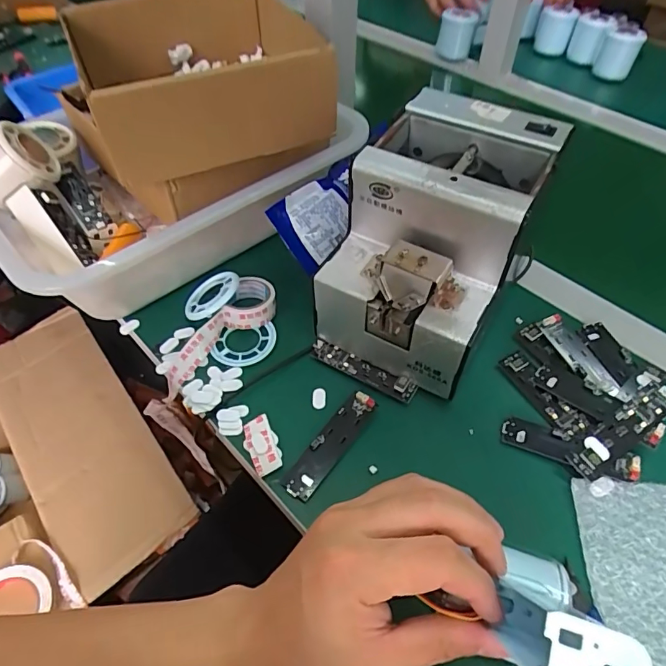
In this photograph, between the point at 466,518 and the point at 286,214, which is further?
the point at 286,214

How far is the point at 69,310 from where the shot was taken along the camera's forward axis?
82.6 centimetres

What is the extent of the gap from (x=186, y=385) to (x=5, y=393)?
0.561 metres

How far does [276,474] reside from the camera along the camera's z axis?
341 millimetres

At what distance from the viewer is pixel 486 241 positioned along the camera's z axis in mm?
321

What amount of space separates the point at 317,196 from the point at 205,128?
0.400 feet

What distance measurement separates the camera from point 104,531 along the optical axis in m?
0.629

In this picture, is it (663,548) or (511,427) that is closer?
(663,548)

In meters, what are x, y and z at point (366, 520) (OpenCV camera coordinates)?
(0.016, 0.093, 0.237)

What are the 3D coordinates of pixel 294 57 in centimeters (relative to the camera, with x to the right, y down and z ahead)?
(-2.8, -20.2, 35.3)

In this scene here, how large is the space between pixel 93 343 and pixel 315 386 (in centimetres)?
55.1

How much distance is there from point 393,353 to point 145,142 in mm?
311

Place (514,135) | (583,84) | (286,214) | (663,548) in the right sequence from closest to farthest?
(663,548), (514,135), (286,214), (583,84)

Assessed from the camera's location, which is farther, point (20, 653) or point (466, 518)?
point (20, 653)

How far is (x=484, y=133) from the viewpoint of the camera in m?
0.358

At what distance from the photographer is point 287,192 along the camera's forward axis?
0.425m

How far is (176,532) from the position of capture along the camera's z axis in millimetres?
615

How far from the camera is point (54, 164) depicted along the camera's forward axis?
0.435m

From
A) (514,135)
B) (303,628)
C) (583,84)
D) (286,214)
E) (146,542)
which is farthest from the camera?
(583,84)

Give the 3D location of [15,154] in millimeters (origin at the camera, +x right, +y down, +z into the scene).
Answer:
(-264, -148, 399)

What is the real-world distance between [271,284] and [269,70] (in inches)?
6.69

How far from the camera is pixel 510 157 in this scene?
0.351m

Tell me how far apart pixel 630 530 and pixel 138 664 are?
30.5 cm
